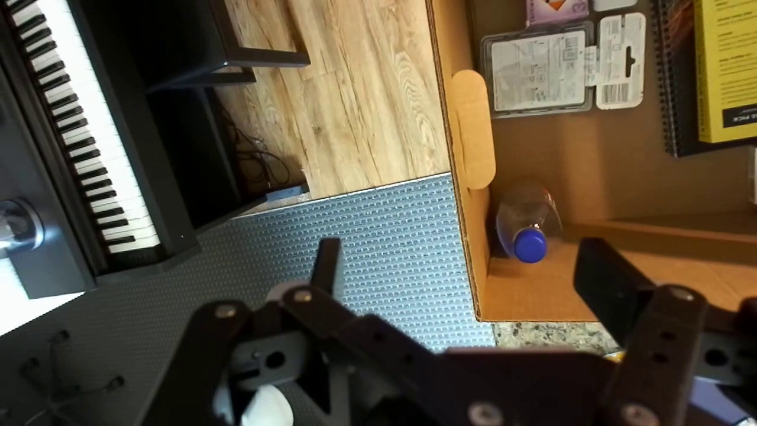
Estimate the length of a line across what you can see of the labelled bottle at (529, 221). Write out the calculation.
True size ~ 6.6 cm
Edges: (496, 232), (557, 212)
Size in pixels = sqrt((557 - 496)**2 + (232 - 212)**2) = 64 px
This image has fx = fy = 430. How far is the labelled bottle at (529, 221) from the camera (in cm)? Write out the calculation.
Distance from the camera = focal length * true size / size in pixels = 430 * 6.6 / 64 = 44.3 cm
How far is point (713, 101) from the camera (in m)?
0.46
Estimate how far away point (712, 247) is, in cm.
43.6
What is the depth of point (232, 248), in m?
1.81
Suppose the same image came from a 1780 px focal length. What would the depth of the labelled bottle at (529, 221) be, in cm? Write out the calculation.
Distance from the camera = focal length * true size / size in pixels = 1780 * 6.6 / 64 = 183.6 cm
